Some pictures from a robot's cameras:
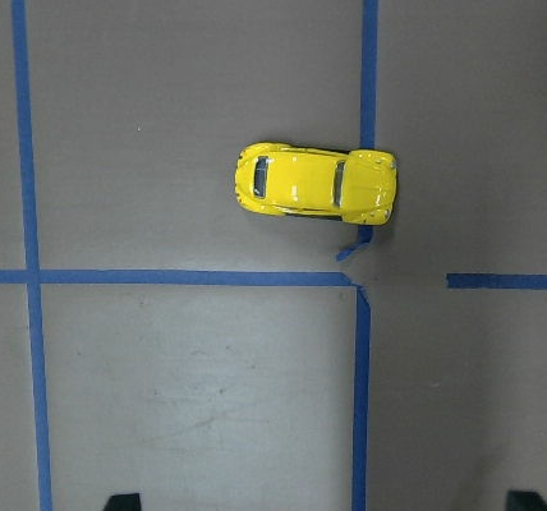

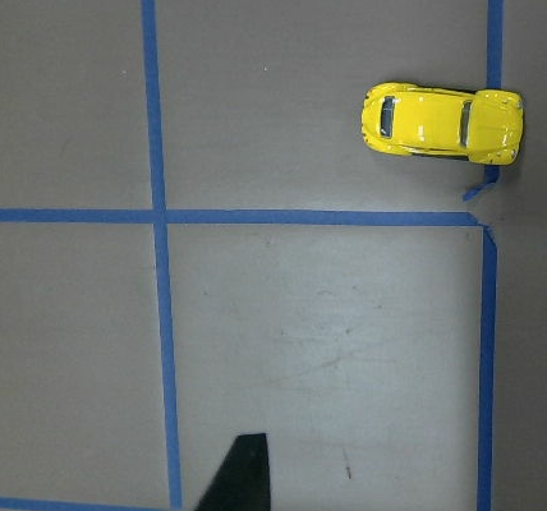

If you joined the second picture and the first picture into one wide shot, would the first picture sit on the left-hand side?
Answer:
No.
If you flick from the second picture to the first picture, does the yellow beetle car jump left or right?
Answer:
Left.
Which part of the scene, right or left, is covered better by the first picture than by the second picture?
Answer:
Right.
